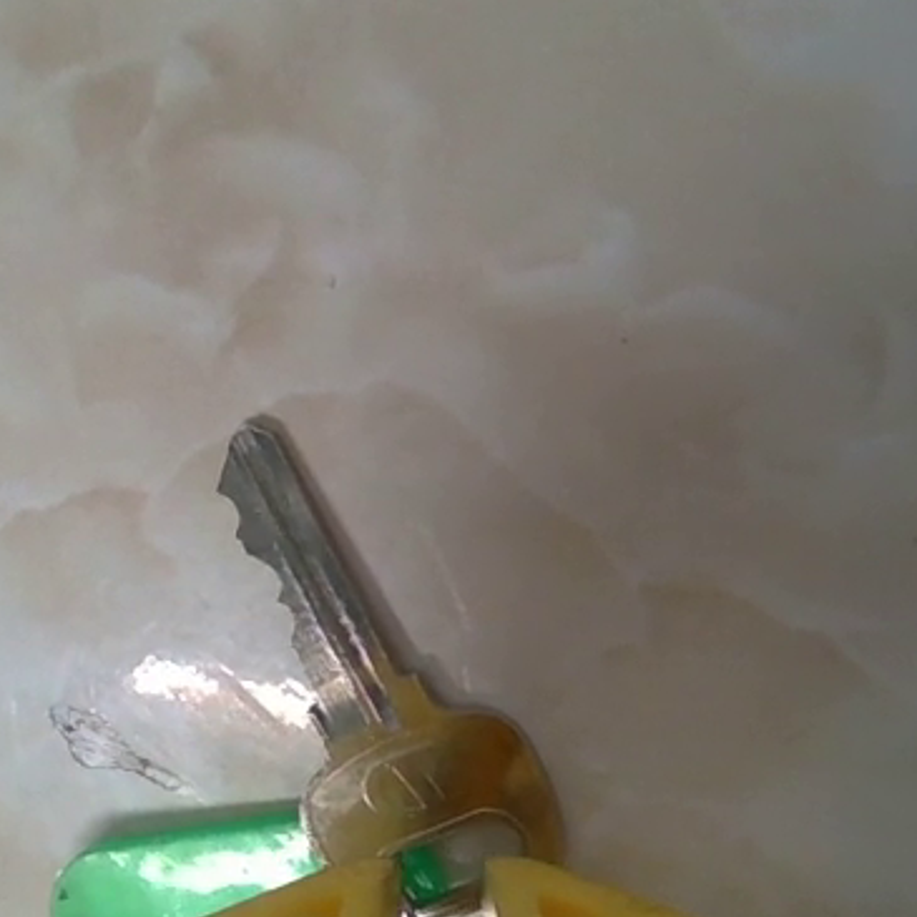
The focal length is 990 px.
A point one quarter of the way from the green plastic tag at x=174, y=893 toward the green key at x=340, y=646 lies on which side of the green plastic tag at x=174, y=893, right or left? Answer: right
If the green plastic tag at x=174, y=893 started tipping sideways toward the green key at x=340, y=646, which side of the green plastic tag at x=174, y=893, left or right as the camera sees it, would need a brace? Answer: right
